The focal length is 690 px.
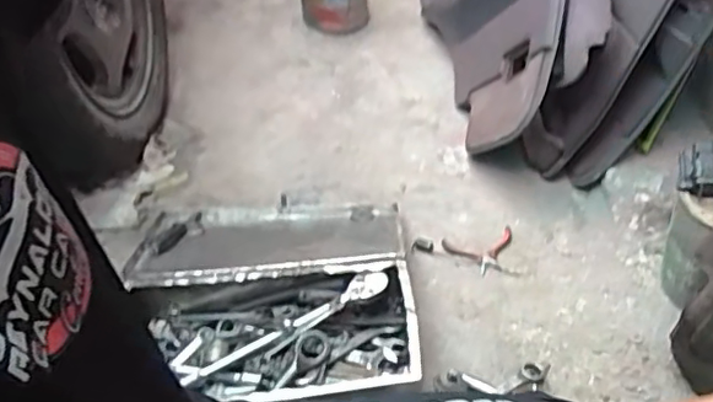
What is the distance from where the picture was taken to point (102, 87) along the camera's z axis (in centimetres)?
138.4

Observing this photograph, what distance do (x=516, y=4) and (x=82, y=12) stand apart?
76.1 centimetres

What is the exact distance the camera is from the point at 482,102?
4.490ft

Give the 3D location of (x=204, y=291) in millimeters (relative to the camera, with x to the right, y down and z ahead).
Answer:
(-212, 134, 1058)

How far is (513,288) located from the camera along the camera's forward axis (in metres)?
1.089

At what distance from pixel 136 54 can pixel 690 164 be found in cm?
109.3

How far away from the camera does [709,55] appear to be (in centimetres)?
122.3

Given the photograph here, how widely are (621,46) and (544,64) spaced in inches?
5.44

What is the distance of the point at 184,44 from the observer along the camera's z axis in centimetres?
188.1

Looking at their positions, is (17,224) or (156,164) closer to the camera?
(17,224)

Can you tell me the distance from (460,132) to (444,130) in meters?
0.034

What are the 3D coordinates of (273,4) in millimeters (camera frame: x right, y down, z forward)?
(-203, -516, 1988)

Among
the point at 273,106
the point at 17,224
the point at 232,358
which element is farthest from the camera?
the point at 273,106

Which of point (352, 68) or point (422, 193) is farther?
point (352, 68)

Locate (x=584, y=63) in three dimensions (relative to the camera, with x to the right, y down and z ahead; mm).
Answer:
(356, -216, 1053)

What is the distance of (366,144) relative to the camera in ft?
4.750

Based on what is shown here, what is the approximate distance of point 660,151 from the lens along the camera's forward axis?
1.270 metres

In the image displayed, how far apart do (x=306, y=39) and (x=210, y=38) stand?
0.830ft

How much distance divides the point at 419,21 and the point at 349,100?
1.308 ft

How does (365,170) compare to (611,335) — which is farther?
(365,170)

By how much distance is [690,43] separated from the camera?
1031mm

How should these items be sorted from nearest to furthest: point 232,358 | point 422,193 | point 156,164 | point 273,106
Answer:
point 232,358 < point 422,193 < point 156,164 < point 273,106

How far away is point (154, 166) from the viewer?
4.754 feet
